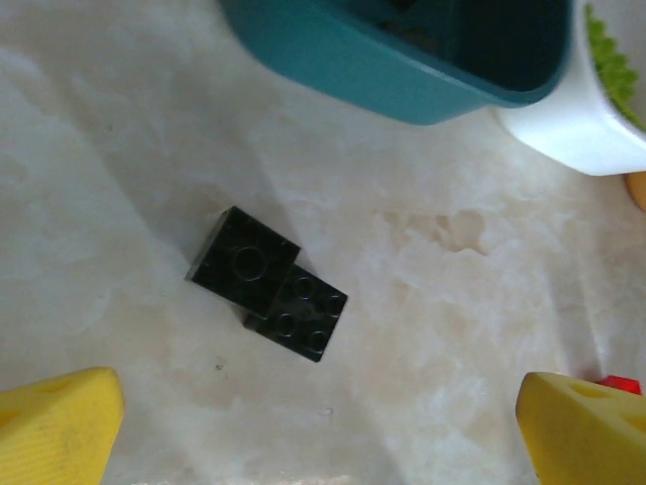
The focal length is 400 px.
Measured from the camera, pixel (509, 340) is 246 millimeters away.
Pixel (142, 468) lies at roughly 149 millimeters from the camera.
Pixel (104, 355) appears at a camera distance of 146 millimeters.
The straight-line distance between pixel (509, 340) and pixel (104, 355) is 223 millimeters.
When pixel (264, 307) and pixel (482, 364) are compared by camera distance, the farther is pixel (482, 364).
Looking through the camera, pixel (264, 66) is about 183 millimeters away.
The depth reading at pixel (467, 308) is 231 millimeters.
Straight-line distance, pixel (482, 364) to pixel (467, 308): 35 millimeters.
